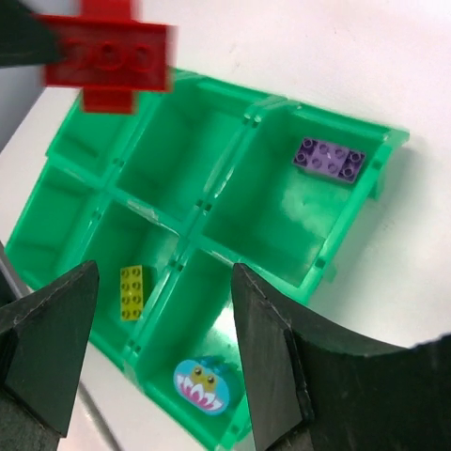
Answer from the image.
Keeping the gripper fixed, to line up with it the red lego at (116, 54) would have to be pushed in this view to the right.
The horizontal direction the red lego at (116, 54) must move in the image to reach the purple lego at (333, 160) is right.
Pushing the red lego at (116, 54) to the purple lego at (333, 160) moves it, in depth from the camera, farther
